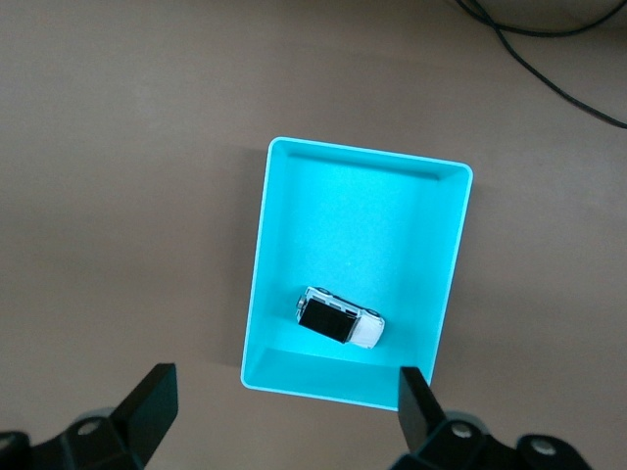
the turquoise bin located at 362,224 side-to-side offset from the jaws ... right: 7.5 cm
Up/down to aim the gripper at the turquoise bin located at 362,224 (camera frame) ... up
the turquoise bin located at 362,224 distance from lens ... 49.0 cm
